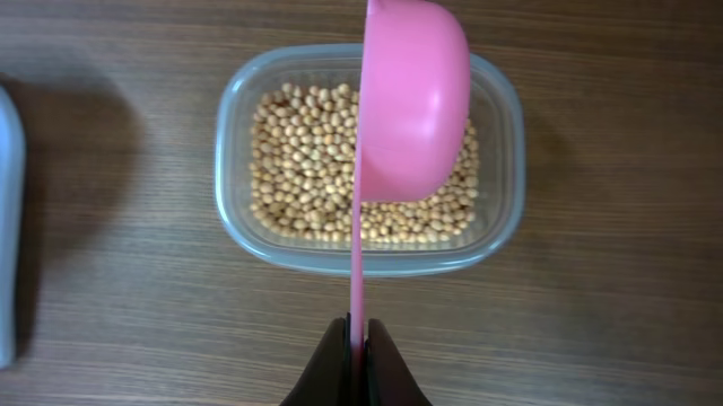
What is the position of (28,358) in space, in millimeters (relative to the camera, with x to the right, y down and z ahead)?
(-228, 108, 252)

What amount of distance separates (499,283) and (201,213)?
21.5 cm

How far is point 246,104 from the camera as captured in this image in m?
0.20

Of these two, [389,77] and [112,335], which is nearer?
[389,77]

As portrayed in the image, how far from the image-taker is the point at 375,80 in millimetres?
98

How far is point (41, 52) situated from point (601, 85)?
0.41m

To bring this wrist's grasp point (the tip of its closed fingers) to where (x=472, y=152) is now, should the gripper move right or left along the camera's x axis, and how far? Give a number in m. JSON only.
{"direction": "right", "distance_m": 0.071}

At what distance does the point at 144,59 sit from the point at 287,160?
0.15m

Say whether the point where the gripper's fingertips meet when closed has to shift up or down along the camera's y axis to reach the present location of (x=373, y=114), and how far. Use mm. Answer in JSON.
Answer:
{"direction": "up", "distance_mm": 58}

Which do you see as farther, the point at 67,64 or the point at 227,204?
the point at 67,64

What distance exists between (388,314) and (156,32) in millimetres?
268

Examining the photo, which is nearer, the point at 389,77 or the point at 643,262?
the point at 389,77

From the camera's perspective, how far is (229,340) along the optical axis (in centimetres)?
25.2

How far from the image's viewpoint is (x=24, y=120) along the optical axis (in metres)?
0.27

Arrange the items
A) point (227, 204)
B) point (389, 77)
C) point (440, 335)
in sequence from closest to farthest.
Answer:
1. point (389, 77)
2. point (227, 204)
3. point (440, 335)

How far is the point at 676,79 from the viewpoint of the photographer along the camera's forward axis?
0.871ft

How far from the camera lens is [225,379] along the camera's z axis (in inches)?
9.86

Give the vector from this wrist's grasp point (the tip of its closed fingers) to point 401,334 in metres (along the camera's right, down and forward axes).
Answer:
(0.030, 0.056, 0.157)

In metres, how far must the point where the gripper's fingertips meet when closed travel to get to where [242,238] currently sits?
0.11

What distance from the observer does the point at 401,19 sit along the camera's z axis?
10.4 centimetres

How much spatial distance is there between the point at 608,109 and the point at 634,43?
0.06 metres

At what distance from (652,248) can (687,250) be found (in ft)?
0.08

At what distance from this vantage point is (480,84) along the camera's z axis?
0.645 ft

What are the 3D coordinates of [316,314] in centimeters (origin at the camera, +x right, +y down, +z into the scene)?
(-2.8, 7.8, 25.3)

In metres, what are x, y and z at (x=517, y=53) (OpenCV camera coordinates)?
(0.118, -0.110, 0.268)

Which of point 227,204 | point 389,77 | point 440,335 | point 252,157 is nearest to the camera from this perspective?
point 389,77

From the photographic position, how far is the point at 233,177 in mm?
192
